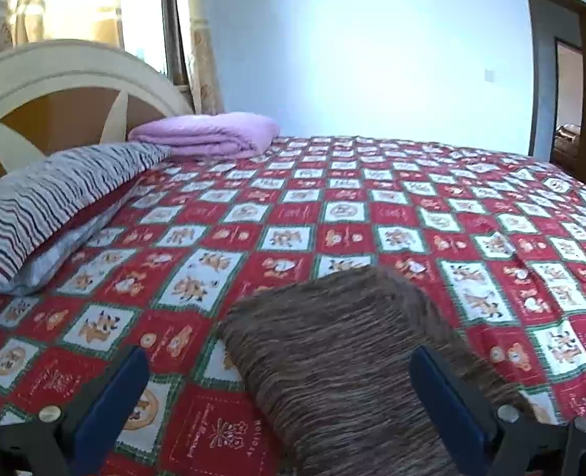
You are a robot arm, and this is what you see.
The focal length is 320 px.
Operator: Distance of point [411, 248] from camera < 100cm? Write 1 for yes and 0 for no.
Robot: 1
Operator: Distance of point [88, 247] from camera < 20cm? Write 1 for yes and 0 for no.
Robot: 0
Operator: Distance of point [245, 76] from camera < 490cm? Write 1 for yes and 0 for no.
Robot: 1
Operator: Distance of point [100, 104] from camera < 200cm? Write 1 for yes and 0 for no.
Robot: 1
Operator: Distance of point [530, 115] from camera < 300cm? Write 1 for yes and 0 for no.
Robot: 1
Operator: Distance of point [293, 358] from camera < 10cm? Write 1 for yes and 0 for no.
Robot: 0
